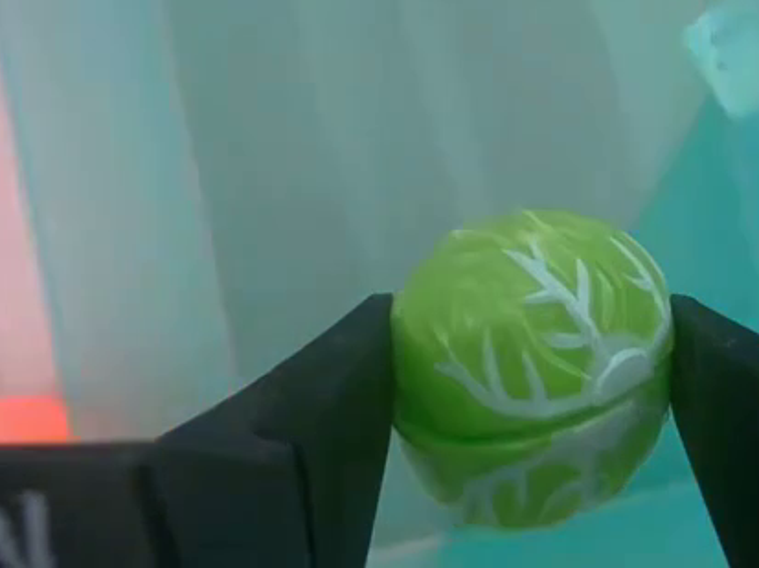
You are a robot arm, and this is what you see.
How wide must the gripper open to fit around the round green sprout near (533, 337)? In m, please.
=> Approximately 0.041 meters.
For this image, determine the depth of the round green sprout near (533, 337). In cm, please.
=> Approximately 8.3 centimeters.
